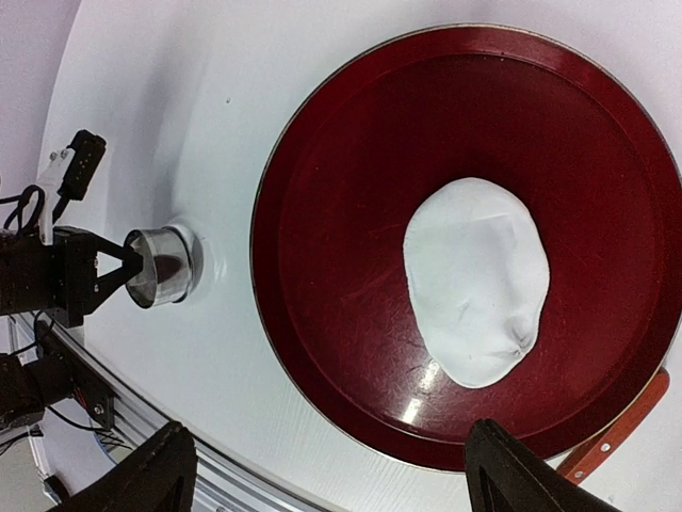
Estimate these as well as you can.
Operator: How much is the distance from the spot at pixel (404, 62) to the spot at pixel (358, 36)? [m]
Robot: 0.04 meters
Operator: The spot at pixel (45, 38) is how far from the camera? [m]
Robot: 0.34 meters
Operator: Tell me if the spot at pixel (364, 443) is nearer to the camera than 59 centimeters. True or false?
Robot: true
